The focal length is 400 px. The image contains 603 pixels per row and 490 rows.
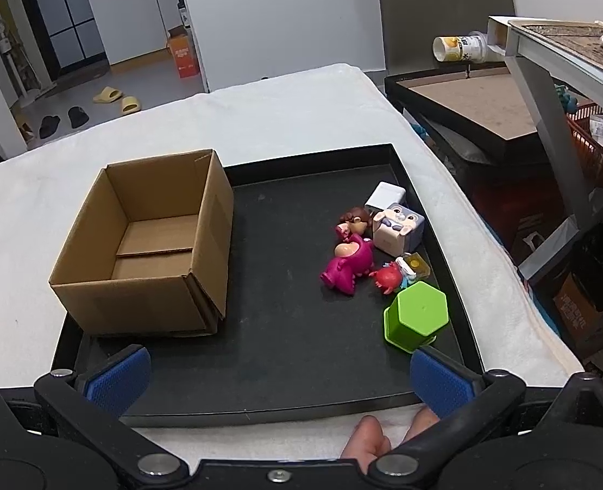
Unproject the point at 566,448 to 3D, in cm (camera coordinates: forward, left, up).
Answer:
(5.3, -4.7, -3.5)

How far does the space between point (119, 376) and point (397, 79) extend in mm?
812

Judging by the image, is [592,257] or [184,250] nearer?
[184,250]

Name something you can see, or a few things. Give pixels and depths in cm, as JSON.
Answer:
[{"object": "white block", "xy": [384, 192], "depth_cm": 46.1}, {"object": "grey shelf", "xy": [594, 50], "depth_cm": 32.1}, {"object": "empty open cardboard box", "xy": [154, 245], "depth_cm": 44.6}, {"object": "tipped cup", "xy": [458, 48], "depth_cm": 82.1}, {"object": "black tray", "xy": [300, 370], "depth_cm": 33.1}, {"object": "green hexagonal block", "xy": [415, 317], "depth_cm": 32.0}]

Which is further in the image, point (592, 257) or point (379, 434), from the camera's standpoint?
point (592, 257)

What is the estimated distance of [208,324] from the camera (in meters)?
0.351

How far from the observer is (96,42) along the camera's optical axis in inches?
113.32

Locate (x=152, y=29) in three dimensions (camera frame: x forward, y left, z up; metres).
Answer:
(2.522, 1.061, 1.583)

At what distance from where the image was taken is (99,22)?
94.00 inches

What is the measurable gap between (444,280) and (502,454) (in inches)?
13.01

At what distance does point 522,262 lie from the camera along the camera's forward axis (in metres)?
0.739

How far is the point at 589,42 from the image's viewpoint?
0.344m

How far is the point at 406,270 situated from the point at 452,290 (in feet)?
0.177

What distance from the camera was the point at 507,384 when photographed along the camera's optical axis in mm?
80

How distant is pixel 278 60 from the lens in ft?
5.725

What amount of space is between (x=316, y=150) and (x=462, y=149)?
229 mm

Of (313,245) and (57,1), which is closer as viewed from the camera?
(313,245)

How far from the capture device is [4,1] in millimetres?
2346
